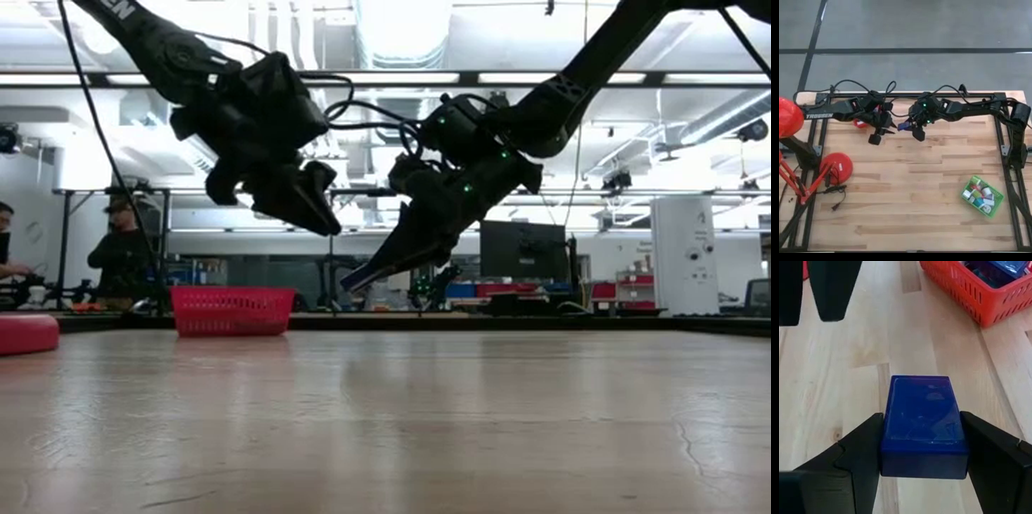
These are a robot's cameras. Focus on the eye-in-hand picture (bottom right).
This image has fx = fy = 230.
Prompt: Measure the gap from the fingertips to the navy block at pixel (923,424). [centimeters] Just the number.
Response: 1.5

